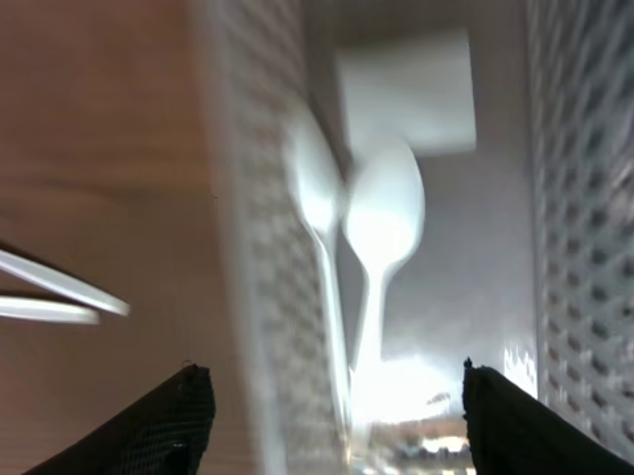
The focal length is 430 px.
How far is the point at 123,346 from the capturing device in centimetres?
25.4

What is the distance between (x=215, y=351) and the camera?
244 mm

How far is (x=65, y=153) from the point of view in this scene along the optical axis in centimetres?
24.3

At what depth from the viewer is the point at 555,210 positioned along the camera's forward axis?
0.621 ft

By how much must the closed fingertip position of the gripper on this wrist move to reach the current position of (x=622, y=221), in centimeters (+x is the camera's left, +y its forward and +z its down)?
(-10.0, 4.3, -3.9)

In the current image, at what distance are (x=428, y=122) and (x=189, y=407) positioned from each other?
0.553ft

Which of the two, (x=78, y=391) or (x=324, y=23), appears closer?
(x=324, y=23)

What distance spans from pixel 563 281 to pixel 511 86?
9.3 centimetres

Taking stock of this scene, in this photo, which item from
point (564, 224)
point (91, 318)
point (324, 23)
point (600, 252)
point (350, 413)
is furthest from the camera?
point (91, 318)

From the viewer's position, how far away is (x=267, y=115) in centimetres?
21.9

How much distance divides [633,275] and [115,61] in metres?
0.254

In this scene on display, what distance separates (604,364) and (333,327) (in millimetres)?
117

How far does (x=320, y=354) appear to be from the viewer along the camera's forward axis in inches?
9.13

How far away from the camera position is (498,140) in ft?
0.654

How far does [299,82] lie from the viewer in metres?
0.214

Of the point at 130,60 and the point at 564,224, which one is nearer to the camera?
the point at 564,224

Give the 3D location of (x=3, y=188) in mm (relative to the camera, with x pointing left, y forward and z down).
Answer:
(181, 253, -29)

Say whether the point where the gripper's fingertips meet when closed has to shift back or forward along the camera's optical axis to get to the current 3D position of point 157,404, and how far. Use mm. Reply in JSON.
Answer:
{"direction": "back", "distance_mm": 22}

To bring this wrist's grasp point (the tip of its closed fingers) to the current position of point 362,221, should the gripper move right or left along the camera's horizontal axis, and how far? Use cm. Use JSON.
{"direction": "right", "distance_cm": 2.0}

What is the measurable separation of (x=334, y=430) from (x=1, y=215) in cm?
22.9

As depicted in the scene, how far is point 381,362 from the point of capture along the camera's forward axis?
0.225m

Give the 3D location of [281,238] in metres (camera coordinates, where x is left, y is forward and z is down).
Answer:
(0.018, 0.227, 0.000)

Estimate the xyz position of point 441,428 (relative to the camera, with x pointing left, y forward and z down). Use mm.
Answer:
(-67, 225, 102)

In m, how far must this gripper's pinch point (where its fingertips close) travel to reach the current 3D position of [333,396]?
0.148

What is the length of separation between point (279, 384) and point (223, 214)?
9.9 cm

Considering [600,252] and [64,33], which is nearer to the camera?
[600,252]

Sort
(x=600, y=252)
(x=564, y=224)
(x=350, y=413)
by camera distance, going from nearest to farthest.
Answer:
(x=600, y=252) → (x=564, y=224) → (x=350, y=413)
